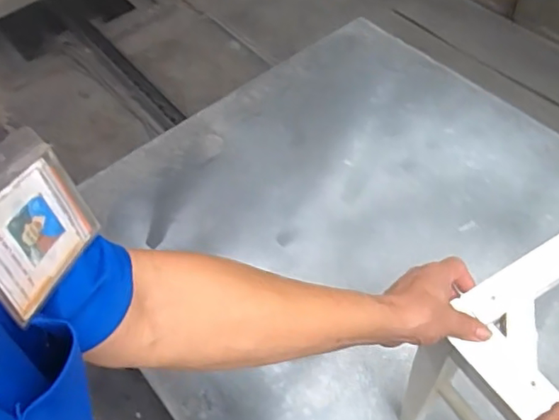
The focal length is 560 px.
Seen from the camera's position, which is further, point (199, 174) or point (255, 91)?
point (255, 91)

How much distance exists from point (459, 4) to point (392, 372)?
169.2cm

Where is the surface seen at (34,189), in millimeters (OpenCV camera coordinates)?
(-145, -12, 334)

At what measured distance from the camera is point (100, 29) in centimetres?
226.6

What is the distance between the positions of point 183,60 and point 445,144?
1204 millimetres

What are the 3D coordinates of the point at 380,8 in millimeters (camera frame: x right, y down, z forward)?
(405, -811, 2252)

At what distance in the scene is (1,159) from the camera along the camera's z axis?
1.089 feet

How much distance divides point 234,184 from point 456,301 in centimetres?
75.8

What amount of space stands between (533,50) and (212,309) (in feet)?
6.330

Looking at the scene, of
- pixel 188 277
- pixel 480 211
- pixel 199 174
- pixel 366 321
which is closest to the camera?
pixel 188 277

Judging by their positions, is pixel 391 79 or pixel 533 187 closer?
pixel 533 187

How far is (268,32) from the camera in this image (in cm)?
236.4

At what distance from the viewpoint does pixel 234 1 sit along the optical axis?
2.360 metres

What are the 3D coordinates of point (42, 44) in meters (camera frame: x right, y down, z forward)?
(-1.029, -0.720, 2.452)

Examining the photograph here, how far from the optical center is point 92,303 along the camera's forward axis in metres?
0.362

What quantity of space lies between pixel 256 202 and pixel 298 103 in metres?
0.313

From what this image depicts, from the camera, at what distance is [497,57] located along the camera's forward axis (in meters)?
2.016

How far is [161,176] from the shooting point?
131.8cm

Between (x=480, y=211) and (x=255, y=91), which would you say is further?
(x=255, y=91)

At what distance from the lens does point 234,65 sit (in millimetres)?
2114

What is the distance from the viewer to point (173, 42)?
2.204m

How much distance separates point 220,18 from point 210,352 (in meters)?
2.183

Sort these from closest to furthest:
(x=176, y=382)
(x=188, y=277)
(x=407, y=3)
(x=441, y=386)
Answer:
1. (x=188, y=277)
2. (x=441, y=386)
3. (x=176, y=382)
4. (x=407, y=3)
